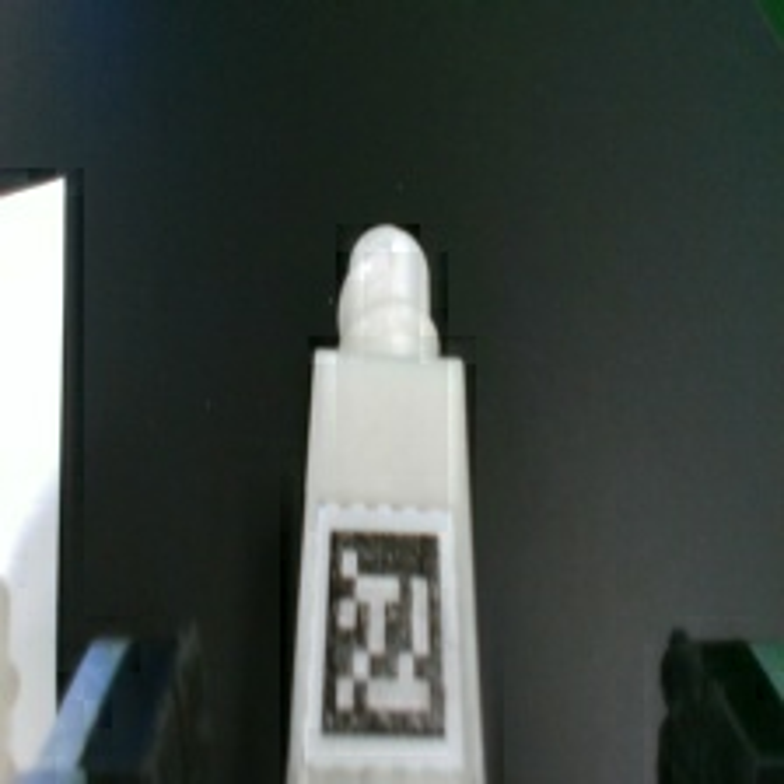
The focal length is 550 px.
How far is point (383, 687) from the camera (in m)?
0.089
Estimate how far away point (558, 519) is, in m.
0.137
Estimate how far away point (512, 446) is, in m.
0.143
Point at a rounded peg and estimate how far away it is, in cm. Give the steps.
Pixel: (393, 274)
Edge pixels: (341, 292), (428, 292)
Size in pixels = 428 - 341 = 87 px
Actual size ≈ 2.1 cm
Depth = focal length × actual size / size in pixels = 550 × 2.1 / 87 = 13.3 cm
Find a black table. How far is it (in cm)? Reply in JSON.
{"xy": [596, 316], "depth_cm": 16.0}
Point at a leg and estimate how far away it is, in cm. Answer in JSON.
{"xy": [386, 526], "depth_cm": 9.9}
